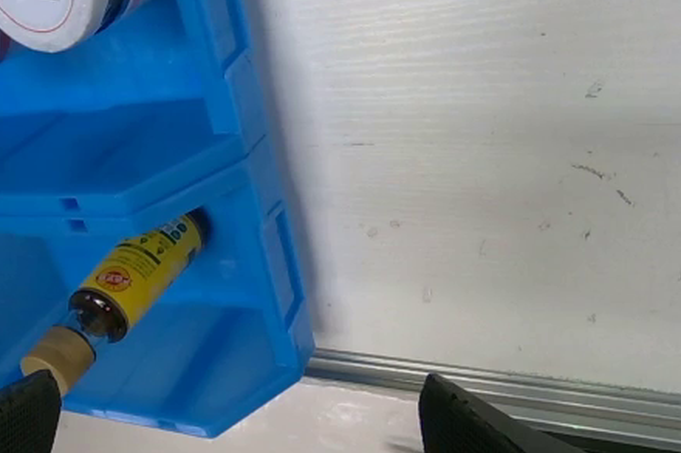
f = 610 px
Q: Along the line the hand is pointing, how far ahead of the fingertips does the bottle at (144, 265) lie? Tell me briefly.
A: Around 16.1 centimeters to go.
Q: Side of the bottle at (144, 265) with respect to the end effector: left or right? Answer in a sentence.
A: I'm going with left.
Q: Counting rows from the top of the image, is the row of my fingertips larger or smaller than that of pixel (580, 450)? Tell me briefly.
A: The row number is smaller for the fingertips.
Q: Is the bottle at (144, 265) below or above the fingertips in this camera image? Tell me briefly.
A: In the camera image, the bottle at (144, 265) is above the fingertips.
